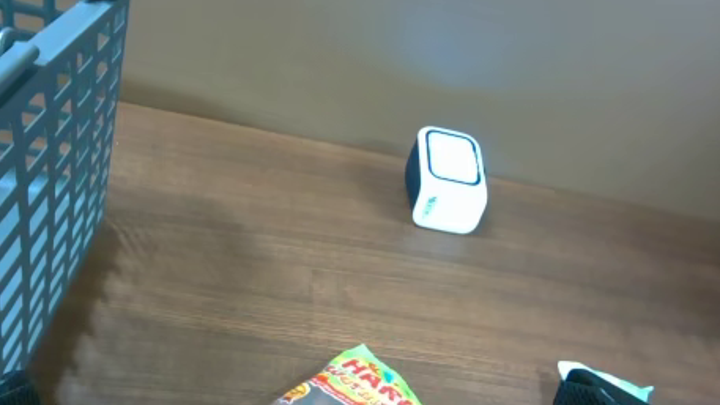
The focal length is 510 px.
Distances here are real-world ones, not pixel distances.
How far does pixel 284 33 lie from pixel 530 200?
0.44 m

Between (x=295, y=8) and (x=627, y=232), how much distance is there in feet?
1.93

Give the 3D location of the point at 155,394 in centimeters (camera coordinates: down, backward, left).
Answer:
(15.1, -38.2, 16.1)

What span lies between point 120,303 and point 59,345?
0.210 feet

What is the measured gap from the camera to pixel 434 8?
679 millimetres

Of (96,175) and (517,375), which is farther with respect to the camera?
(517,375)

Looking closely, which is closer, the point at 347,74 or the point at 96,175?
the point at 96,175

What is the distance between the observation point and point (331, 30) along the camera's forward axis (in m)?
0.68

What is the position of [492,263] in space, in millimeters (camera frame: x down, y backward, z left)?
(77, -652, -161)

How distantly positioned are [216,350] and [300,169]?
319 mm

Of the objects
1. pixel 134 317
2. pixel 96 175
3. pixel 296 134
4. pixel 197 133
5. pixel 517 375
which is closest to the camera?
pixel 96 175

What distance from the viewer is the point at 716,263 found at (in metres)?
0.81

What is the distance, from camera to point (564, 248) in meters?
0.73

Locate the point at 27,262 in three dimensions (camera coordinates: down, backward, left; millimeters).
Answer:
(35, -276, 193)

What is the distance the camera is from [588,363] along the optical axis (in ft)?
1.84

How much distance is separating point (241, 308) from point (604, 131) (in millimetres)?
617

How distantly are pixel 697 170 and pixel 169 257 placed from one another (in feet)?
2.69

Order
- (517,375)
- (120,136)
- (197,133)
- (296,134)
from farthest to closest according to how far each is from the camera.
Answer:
1. (296,134)
2. (197,133)
3. (120,136)
4. (517,375)

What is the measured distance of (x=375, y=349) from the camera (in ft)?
1.60

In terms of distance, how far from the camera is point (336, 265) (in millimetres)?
565

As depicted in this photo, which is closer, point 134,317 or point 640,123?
point 134,317

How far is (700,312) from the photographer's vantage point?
69.6cm

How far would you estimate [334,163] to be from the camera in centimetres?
73.5
